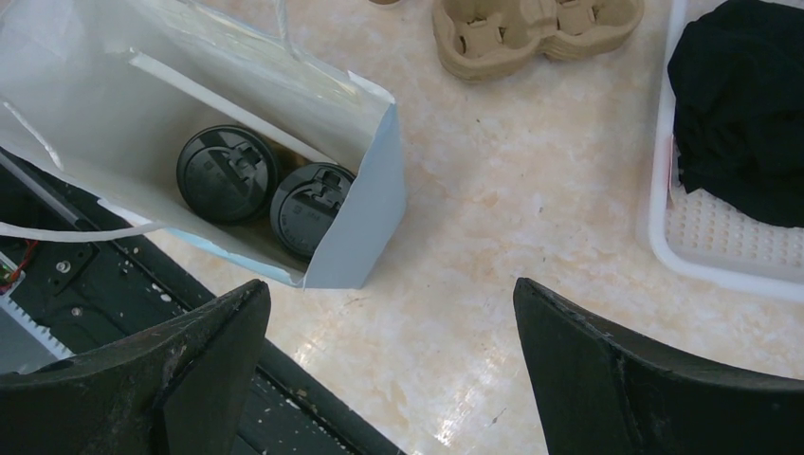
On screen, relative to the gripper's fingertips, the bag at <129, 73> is higher.
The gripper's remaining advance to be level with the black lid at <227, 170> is 7.4 inches.
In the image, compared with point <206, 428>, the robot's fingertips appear higher.
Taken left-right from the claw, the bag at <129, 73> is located 7.7 inches to the left.
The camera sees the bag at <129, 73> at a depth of 11.7 inches.
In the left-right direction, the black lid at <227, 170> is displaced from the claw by 5.8 inches to the left.
